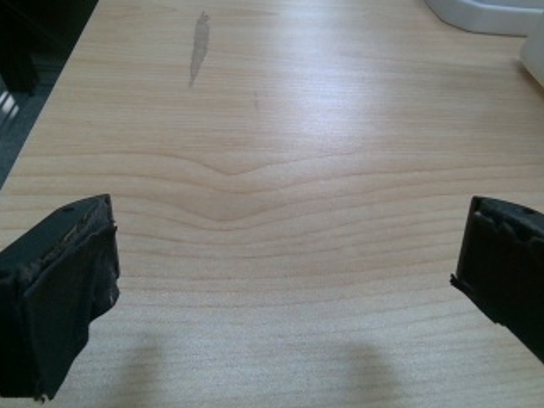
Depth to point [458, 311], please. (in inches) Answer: 6.0
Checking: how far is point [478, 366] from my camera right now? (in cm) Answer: 13.7
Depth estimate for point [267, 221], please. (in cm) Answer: 17.0
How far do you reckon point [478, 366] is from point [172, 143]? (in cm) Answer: 16.8
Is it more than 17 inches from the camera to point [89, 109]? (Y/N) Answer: N
